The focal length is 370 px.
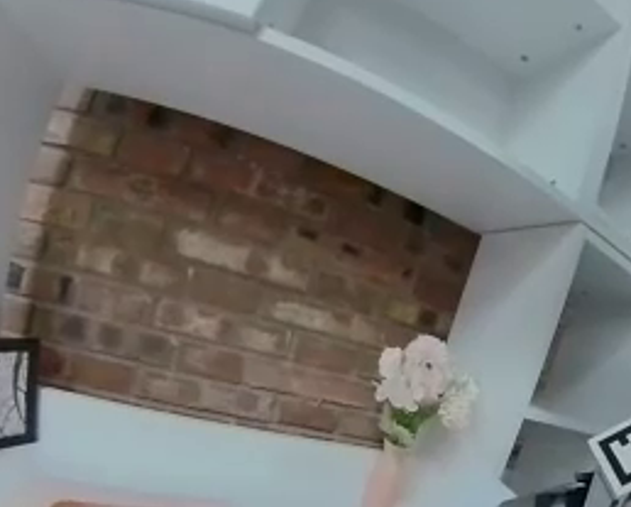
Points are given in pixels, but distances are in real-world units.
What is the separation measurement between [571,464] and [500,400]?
29.8 cm

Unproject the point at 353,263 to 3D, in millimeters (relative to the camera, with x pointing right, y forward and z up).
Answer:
(66, 676, -16)

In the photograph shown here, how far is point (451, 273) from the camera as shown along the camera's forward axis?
706 mm

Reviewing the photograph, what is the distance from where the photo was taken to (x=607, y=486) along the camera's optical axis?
18.7 cm

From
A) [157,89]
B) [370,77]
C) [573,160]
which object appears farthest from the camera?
[157,89]

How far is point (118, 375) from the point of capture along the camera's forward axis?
1.987ft

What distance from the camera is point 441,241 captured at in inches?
27.73

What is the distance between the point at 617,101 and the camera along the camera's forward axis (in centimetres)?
42.1

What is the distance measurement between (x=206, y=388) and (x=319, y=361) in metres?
0.202

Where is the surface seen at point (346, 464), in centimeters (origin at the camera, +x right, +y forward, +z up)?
(3.7, 56.6, -35.4)

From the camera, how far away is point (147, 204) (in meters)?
0.632

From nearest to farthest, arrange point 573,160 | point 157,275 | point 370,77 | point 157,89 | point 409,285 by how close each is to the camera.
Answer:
point 370,77, point 573,160, point 157,89, point 157,275, point 409,285

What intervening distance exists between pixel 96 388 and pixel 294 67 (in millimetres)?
566

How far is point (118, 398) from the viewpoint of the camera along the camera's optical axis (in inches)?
23.70

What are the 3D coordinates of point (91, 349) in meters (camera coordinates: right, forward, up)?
(-0.379, 0.603, -0.132)

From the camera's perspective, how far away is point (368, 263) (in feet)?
2.233

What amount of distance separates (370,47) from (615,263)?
509 millimetres

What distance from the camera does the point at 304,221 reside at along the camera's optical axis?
66.7 centimetres

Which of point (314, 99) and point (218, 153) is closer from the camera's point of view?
point (314, 99)

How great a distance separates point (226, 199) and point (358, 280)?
0.259m

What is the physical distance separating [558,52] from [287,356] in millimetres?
703

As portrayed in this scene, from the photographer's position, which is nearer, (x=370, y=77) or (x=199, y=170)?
(x=370, y=77)
